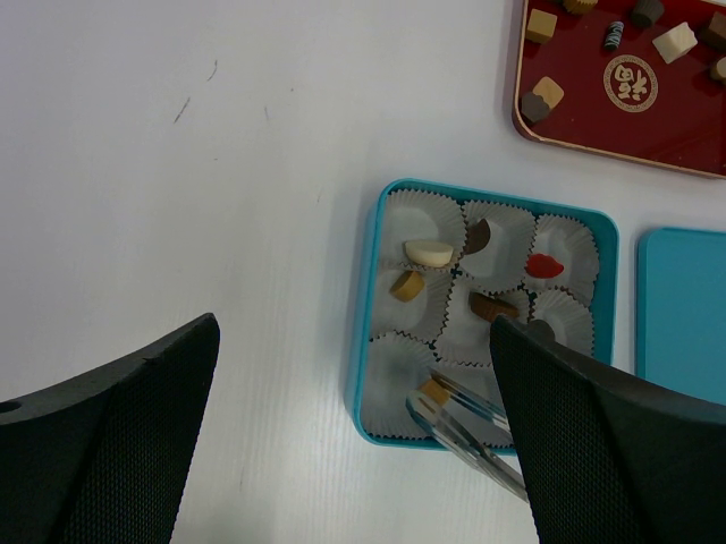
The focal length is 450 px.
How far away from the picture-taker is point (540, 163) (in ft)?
1.261

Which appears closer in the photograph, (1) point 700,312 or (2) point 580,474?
(2) point 580,474

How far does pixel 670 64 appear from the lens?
411 millimetres

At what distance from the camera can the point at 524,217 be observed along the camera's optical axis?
353 millimetres

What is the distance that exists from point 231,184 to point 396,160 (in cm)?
13.3

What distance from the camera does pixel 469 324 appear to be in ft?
1.179

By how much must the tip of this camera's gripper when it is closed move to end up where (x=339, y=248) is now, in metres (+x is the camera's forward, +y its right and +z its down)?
(0.203, -0.016, -0.039)

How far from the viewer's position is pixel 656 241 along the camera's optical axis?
0.393 meters

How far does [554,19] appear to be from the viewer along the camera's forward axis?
376 mm

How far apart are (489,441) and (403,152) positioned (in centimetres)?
23.6

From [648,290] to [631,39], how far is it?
23.3cm

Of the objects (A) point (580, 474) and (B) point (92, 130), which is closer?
(A) point (580, 474)

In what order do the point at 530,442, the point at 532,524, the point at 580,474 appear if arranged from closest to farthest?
the point at 580,474, the point at 530,442, the point at 532,524

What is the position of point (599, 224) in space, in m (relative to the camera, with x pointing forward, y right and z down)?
(0.340, 0.181, -0.038)

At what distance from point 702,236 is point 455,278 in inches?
9.77

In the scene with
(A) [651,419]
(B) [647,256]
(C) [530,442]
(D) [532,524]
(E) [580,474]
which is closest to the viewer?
(A) [651,419]

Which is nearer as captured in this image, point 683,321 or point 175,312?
point 175,312

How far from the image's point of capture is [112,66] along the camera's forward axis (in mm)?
340

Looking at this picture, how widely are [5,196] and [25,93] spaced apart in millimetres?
79

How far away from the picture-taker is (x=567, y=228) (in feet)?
1.195

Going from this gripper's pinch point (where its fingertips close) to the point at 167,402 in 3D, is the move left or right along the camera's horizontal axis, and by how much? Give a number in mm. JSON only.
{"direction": "left", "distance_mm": 45}

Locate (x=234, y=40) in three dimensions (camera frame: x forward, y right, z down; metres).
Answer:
(0.355, -0.104, -0.189)

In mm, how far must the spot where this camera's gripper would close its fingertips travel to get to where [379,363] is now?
203

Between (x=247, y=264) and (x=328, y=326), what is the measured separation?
0.256ft

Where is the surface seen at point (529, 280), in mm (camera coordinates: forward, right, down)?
(360, 134, 5)

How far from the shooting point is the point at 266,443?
0.331 meters

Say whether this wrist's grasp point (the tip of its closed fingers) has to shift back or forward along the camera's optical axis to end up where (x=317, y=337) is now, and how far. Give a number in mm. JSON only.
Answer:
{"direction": "forward", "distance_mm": 195}
